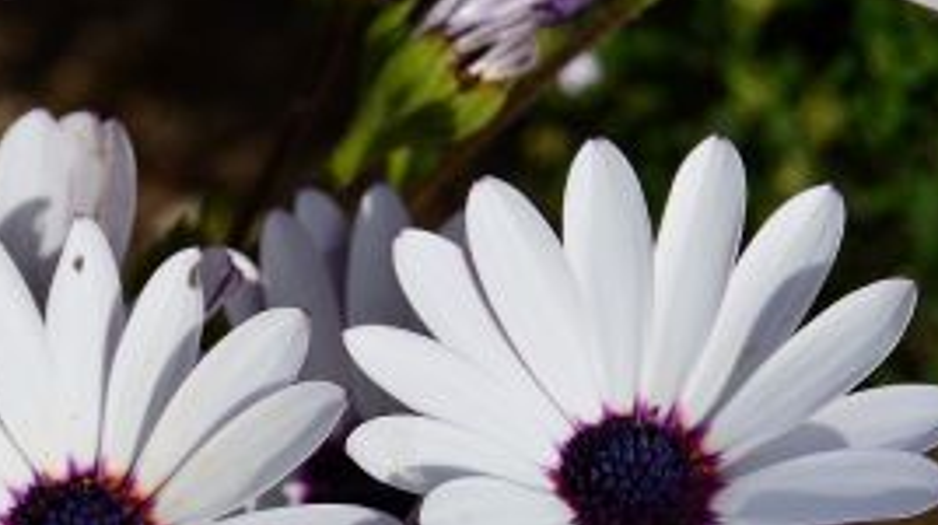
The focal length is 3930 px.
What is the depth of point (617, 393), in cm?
40.0
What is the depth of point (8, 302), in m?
0.386
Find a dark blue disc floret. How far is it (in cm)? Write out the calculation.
Position in the image: (638, 481)
Edges: (558, 467), (715, 495)
Size in pixels = √((715 - 558)² + (495 - 467)²) = 159 px
Real size ≈ 1.6 cm
Distance from the camera = focal length · real size / size in pixels = 3930 · 1.6 / 159 = 39.5 cm
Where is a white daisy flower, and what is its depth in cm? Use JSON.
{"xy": [78, 505], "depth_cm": 39.0}
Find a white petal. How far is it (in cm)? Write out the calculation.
Position in the image: (610, 264)
Edges: (600, 141), (624, 407)
Size in pixels = √((624 - 600)² + (407 - 141)²) = 267 px
Real size ≈ 2.7 cm
Distance from the camera = focal length · real size / size in pixels = 3930 · 2.7 / 267 = 39.7 cm
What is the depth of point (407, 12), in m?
0.430
